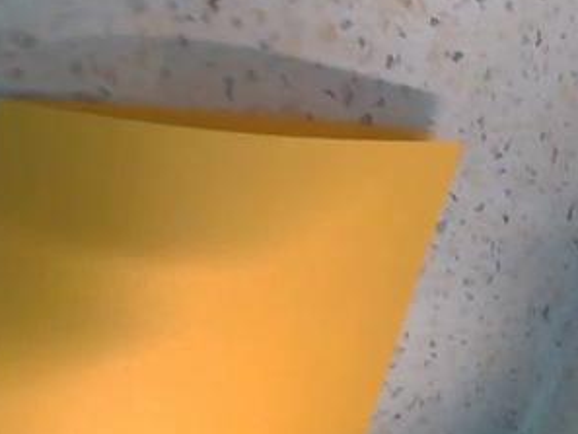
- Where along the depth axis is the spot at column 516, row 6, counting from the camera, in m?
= 0.171
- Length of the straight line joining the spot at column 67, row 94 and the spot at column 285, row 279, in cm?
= 5.6
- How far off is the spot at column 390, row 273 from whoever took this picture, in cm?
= 16.7
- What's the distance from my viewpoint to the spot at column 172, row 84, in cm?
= 11.7
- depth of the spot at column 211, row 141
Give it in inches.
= 4.7
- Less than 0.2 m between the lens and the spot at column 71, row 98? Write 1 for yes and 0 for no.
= 1
